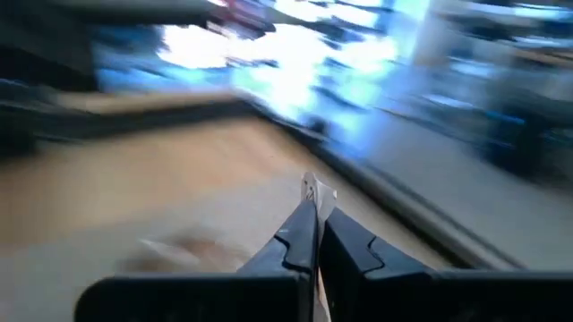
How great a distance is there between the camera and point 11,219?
0.905ft

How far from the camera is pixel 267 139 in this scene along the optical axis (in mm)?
484

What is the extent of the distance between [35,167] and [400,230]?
1.428 ft

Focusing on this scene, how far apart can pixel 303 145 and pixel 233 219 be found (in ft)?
0.627

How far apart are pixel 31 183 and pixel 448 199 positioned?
207.2cm

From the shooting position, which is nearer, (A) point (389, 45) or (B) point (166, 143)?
(B) point (166, 143)

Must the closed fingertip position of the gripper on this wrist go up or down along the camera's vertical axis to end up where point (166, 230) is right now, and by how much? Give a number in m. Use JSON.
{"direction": "down", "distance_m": 0.050}

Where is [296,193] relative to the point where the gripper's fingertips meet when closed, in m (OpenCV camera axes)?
(-0.005, 0.022, 0.263)

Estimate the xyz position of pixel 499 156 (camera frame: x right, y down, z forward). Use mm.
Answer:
(1639, -35, 2304)

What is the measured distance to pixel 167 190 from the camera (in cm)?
34.3

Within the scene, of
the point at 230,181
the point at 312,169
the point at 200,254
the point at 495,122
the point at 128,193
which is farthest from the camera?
the point at 495,122

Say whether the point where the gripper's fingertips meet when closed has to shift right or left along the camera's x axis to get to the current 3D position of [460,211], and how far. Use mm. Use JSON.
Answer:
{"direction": "right", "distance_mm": 1037}

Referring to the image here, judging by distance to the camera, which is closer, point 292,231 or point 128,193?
point 292,231

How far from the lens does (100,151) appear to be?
389mm

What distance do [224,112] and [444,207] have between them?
173.6 cm

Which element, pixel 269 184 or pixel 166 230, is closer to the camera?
pixel 166 230

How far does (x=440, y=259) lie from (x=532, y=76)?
8.587ft

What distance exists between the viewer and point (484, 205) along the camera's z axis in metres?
1.904

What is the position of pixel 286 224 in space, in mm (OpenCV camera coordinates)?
(-2, 18, 84)

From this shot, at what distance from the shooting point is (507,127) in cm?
222.1

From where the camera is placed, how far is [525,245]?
162.2cm

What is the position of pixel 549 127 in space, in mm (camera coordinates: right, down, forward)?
(1800, -239, 2033)

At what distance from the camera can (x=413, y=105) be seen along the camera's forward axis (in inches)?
111.09

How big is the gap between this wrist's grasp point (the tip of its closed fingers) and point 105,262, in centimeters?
23.4

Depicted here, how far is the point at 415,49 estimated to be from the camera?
271.0cm

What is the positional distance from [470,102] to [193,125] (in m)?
2.701

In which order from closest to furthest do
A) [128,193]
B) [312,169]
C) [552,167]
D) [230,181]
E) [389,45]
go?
1. [128,193]
2. [230,181]
3. [312,169]
4. [552,167]
5. [389,45]
